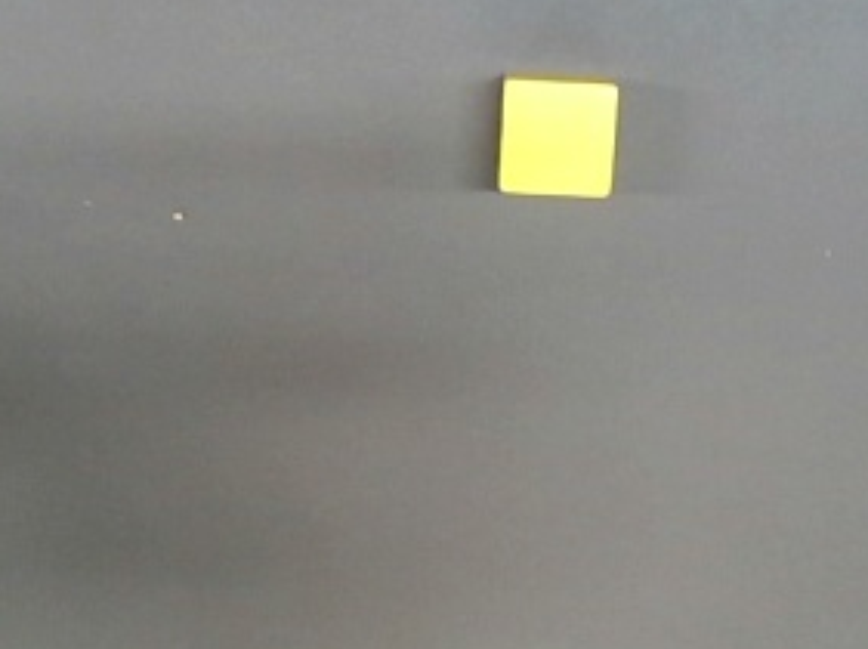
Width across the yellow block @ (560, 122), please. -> Just about 2.0 in.
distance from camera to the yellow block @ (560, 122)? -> The camera is 20.5 in from the yellow block @ (560, 122).
